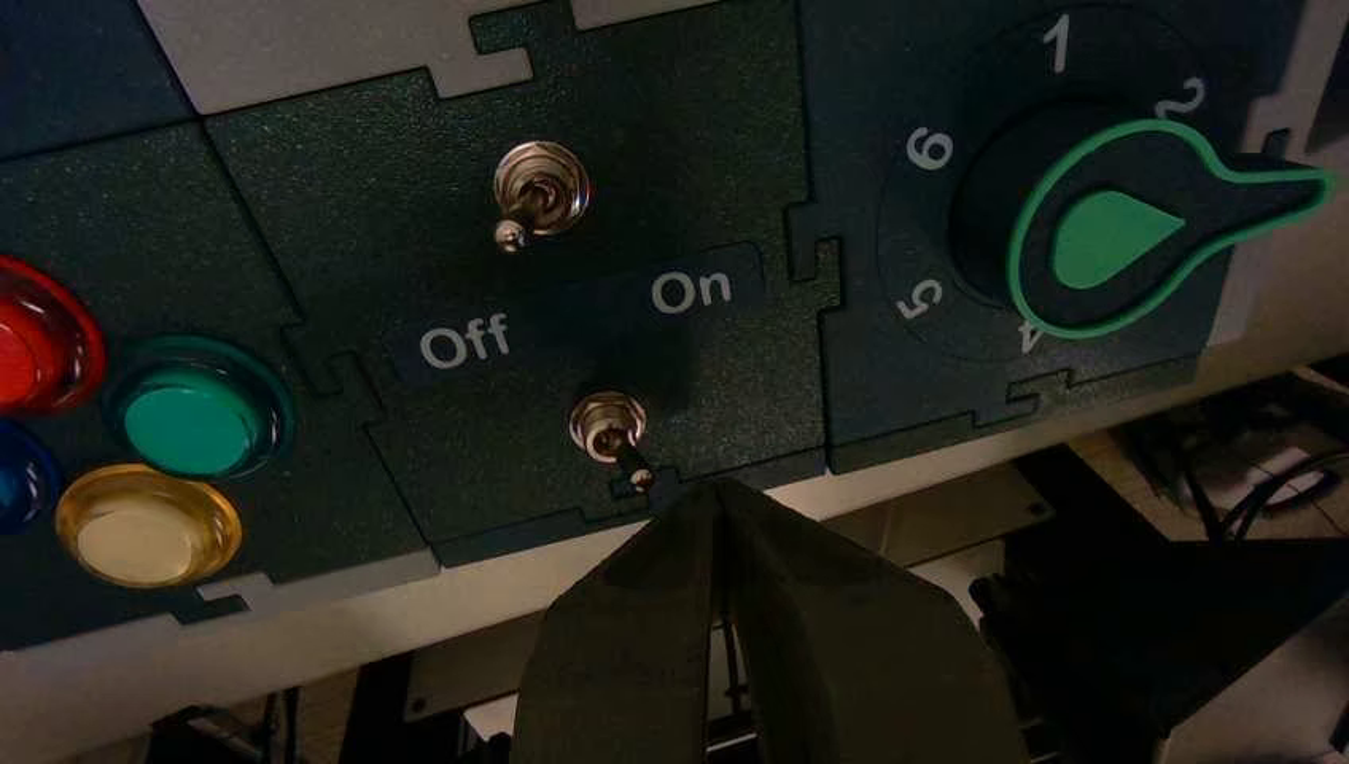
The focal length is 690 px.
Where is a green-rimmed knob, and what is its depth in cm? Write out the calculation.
Pixel: (1112, 231)
Edges: (1071, 104), (1182, 282)
Span in pixels = √((1182 - 1071)² + (282 - 104)²) = 210 px
True span ≈ 4.1 cm
Distance = focal length · true span / span in pixels = 690 · 4.1 / 210 = 13.5 cm
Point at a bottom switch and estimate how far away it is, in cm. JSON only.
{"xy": [610, 428], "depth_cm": 14.9}
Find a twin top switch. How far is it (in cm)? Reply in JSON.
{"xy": [540, 188], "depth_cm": 11.8}
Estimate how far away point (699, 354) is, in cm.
14.9
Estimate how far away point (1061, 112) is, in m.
0.129
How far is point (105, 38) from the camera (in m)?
0.102
